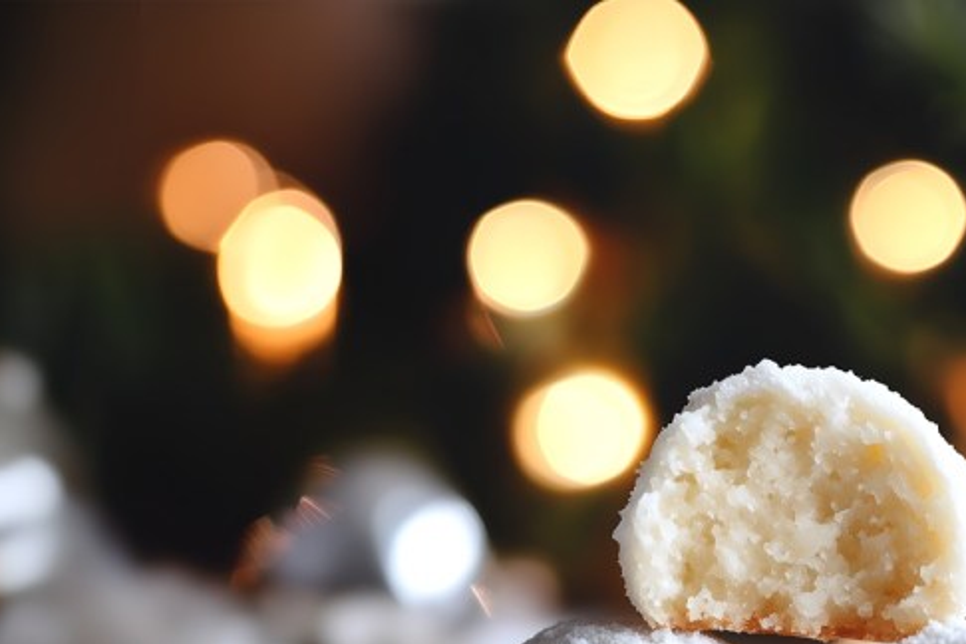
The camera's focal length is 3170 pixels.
**Not the pixel distance, the real one: how far is the silver bauble at pixel [378, 535] from the bitten cookie at pixel [804, 513]? [centimeters] No need to be exact. Tell me briefly.**
~16 cm

